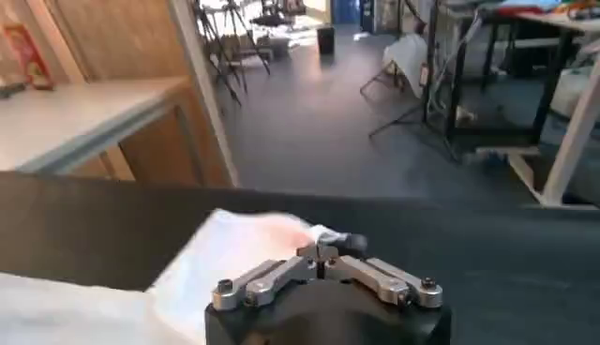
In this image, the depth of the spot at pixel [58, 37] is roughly 1171 millimetres.
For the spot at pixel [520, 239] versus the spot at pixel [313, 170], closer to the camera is the spot at pixel [520, 239].
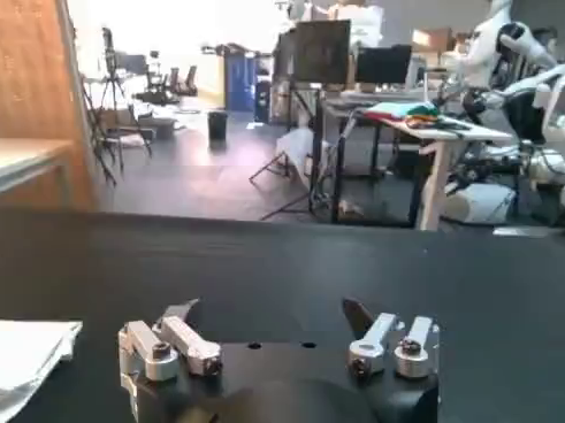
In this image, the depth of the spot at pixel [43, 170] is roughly 1059 millimetres.
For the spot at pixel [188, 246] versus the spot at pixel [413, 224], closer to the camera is the spot at pixel [188, 246].
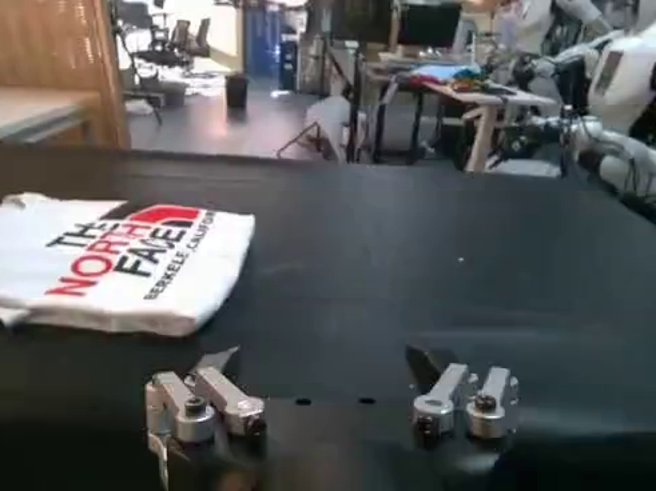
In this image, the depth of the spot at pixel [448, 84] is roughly 1922 millimetres.
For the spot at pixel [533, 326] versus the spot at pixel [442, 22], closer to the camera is the spot at pixel [533, 326].
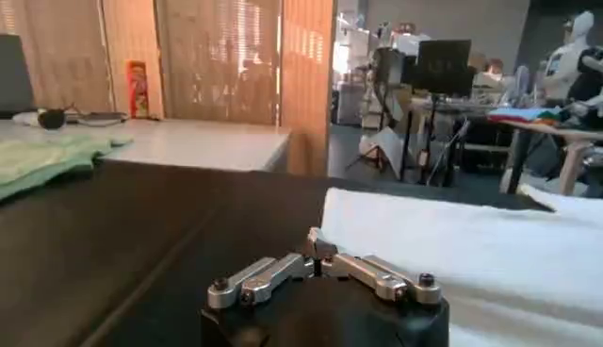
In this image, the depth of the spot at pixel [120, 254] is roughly 335 millimetres.
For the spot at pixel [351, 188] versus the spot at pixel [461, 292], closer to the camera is the spot at pixel [461, 292].
